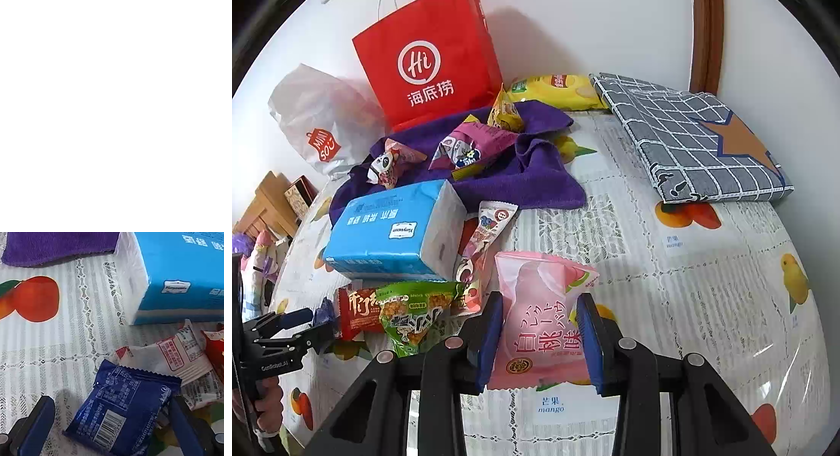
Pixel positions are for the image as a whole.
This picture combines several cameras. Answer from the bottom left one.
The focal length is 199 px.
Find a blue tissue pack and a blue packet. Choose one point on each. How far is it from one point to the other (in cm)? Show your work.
Blue tissue pack: at (206, 275), depth ≈ 11.6 cm
Blue packet: at (123, 414), depth ≈ 10.8 cm
Offset in the image plane ≈ 10.3 cm
Depth offset = 11.6 − 10.8 = 0.8 cm
Total distance = √(offset in the image plane² + depth offset²) = √(10.3² + 0.8²) = 10.3 cm
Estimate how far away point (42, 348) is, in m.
0.14
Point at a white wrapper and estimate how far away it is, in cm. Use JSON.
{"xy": [176, 352], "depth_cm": 12.2}
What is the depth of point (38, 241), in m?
0.15
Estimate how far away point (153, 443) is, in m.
0.12
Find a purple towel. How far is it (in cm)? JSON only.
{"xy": [64, 233], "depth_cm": 15.5}
